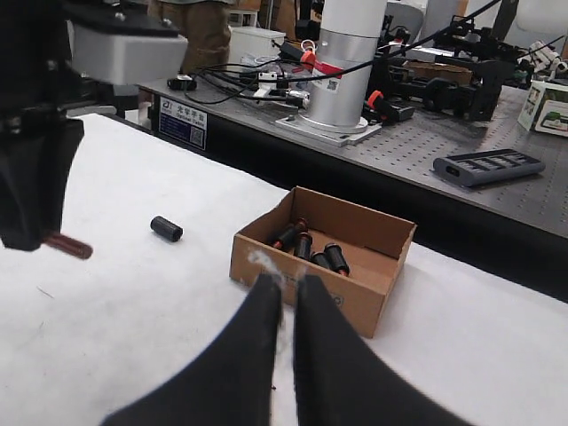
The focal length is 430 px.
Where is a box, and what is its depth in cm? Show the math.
Position in the image: (545, 108)
Edges: (542, 131), (550, 83)
Span in pixels = √((550 − 542)² + (131 − 83)²) = 49 px
Real span ≈ 9.8 cm
Distance from the camera = focal length × real span / span in pixels = 430 × 9.8 / 49 = 86.0 cm
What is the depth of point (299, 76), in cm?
80.0
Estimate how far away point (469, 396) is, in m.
0.34
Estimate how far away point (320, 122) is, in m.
0.71
